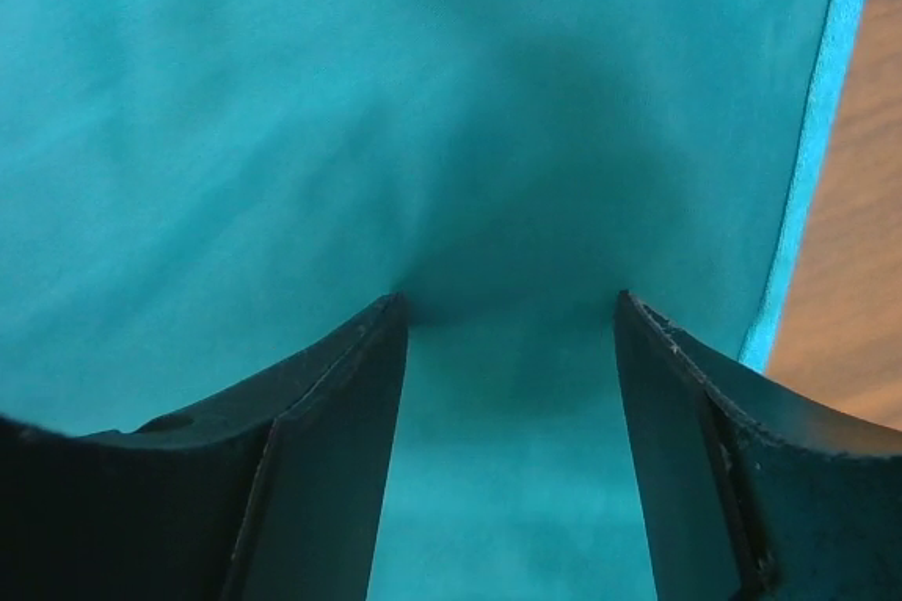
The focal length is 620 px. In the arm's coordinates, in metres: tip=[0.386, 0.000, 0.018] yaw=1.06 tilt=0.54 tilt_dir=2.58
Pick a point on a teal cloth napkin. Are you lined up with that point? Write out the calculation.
Teal cloth napkin: at (518, 83)
Spot straight below the gripper: (508, 299)
Error right in the picture ~ 0.002 m
Error up in the picture ~ 0.053 m
Picture right, in the arm's axes = (cos(yaw), sin(yaw)) = (cos(1.06), sin(1.06)) = (0.489, 0.872)
Picture up, in the arm's axes = (-sin(yaw), cos(yaw)) = (-0.872, 0.489)
Move = error right * picture right + error up * picture up = 0.002 * (0.489, 0.872) + 0.053 * (-0.872, 0.489) = (-0.045, 0.028) m
Goal = tip + move = (0.386, 0.000) + (-0.045, 0.028) = (0.341, 0.028) m
Length of the move = sqrt((-0.045)**2 + 0.028**2) = 0.053 m
Lined up (within 0.02 m)? 0.053 >= 0.02, so no
